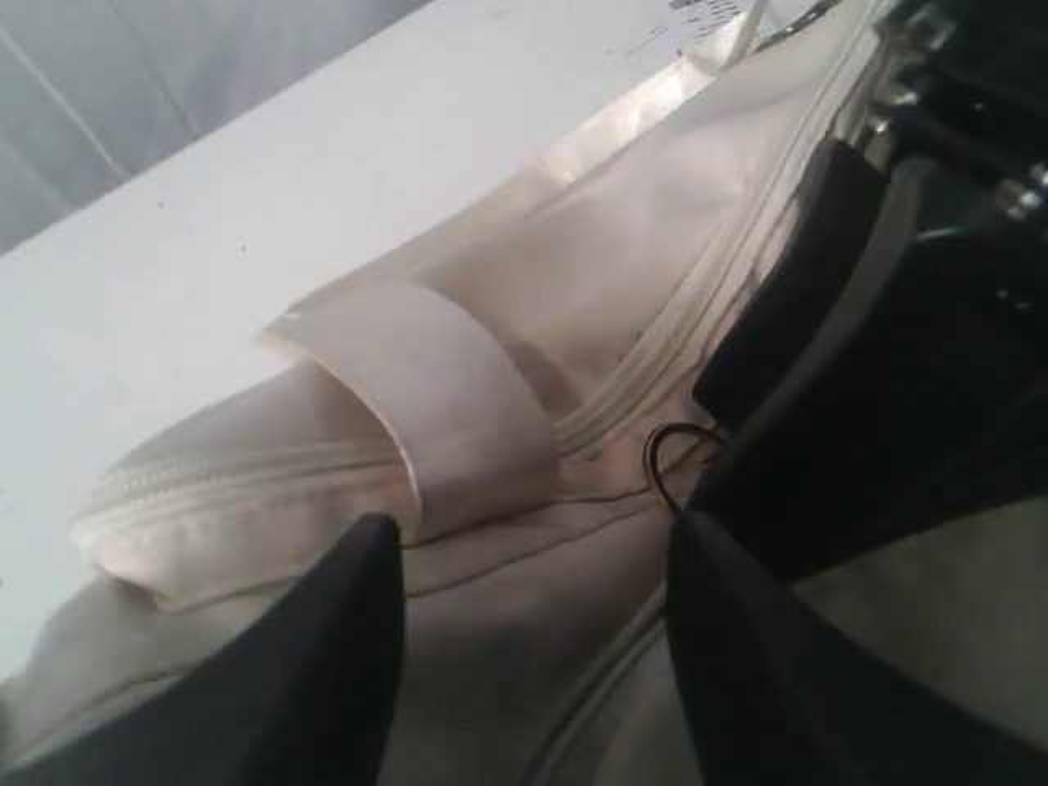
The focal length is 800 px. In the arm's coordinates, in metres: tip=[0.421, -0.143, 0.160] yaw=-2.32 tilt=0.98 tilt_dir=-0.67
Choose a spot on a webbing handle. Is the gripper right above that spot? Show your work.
Webbing handle: at (467, 408)
Spot straight below the gripper: (582, 745)
Error right in the picture ~ -0.013 m
Error up in the picture ~ 0.036 m
Picture right, in the arm's axes = (cos(yaw), sin(yaw)) = (cos(-2.32), sin(-2.32)) = (-0.681, -0.732)
Picture up, in the arm's axes = (-sin(yaw), cos(yaw)) = (0.732, -0.681)
Move = error right * picture right + error up * picture up = -0.013 * (-0.681, -0.732) + 0.036 * (0.732, -0.681) = (0.035, -0.015) m
New position = tip + move = (0.421, -0.143) + (0.035, -0.015) = (0.456, -0.158) m
Distance to move = sqrt(0.035**2 + (-0.015)**2) = 0.038 m
Lined up (within 0.02 m)? 0.038 >= 0.02, so no
